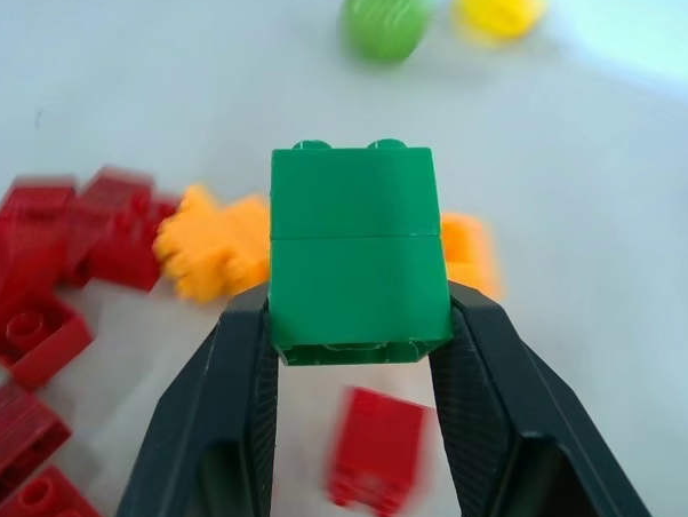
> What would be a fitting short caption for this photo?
Gripper holding toy bricks above a pale surface
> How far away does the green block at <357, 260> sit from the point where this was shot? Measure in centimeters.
8cm
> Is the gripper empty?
No, it's holding something.
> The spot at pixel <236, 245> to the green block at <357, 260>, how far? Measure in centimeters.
10cm
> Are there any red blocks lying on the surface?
Yes, several red blocks are lying on the surface.
